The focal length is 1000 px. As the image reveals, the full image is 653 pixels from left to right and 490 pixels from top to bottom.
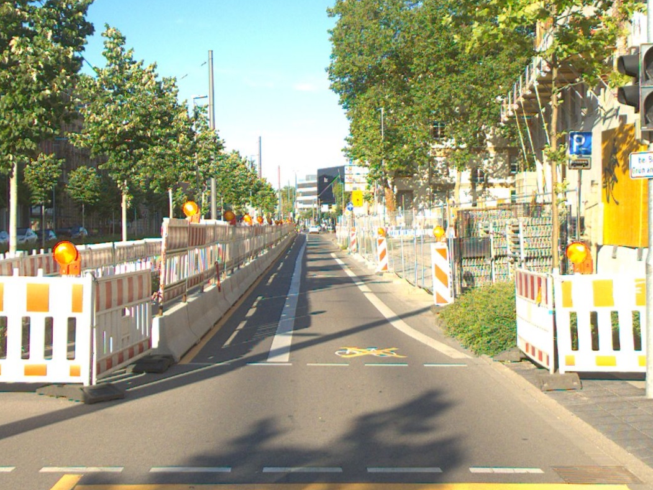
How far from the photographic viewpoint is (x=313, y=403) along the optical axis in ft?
29.6

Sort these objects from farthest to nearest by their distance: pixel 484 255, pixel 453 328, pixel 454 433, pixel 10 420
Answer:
pixel 484 255 > pixel 453 328 > pixel 10 420 > pixel 454 433

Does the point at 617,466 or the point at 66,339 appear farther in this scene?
the point at 66,339

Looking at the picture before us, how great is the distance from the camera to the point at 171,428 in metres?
7.85

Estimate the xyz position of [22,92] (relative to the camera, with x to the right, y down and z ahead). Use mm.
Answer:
(-4606, -2207, 15253)

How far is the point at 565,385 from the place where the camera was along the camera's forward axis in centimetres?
970

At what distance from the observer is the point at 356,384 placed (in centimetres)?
1011

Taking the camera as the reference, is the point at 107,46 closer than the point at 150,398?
No

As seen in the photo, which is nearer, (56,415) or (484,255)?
(56,415)

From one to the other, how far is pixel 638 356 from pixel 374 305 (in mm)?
11174

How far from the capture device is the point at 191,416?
27.3 ft

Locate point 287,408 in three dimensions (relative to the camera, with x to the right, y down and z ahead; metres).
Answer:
(-0.34, 1.35, 8.74)

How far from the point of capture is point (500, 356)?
11.9 m

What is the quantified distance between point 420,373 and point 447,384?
1021mm

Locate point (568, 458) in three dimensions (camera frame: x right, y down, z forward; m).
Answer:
(1.67, 1.40, 6.90)

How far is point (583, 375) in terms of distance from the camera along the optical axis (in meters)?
10.2

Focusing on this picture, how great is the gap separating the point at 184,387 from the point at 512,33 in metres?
7.42

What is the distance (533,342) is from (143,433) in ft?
16.5

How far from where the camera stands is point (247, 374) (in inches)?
423

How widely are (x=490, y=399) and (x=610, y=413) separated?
1173 millimetres

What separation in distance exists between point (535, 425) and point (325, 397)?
79.1 inches

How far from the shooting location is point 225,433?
25.1 ft

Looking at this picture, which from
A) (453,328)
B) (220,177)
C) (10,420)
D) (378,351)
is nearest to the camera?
(10,420)
